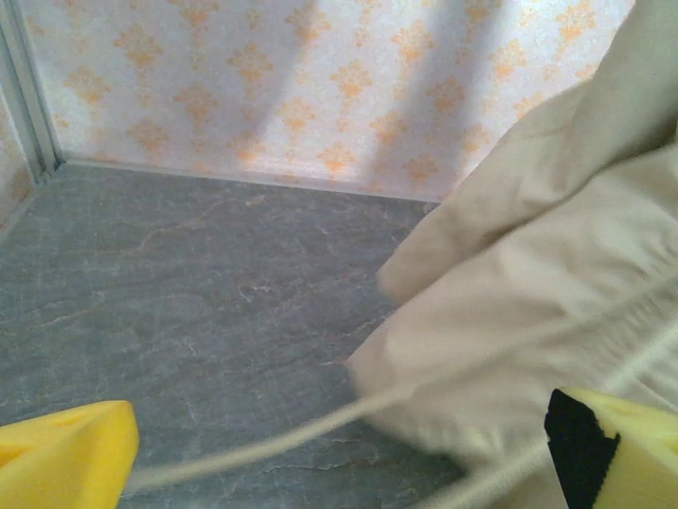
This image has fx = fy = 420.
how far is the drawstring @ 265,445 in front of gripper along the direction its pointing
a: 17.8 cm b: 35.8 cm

a: 17.8 cm

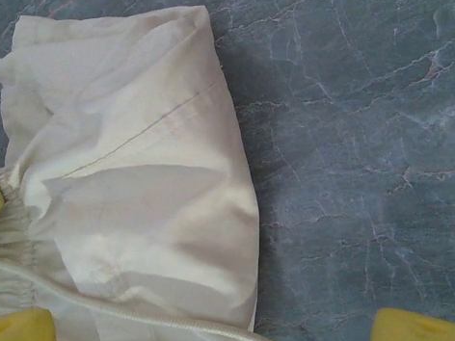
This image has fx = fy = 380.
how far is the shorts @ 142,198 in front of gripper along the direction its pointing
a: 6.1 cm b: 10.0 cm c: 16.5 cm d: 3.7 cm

b: 10.0 cm

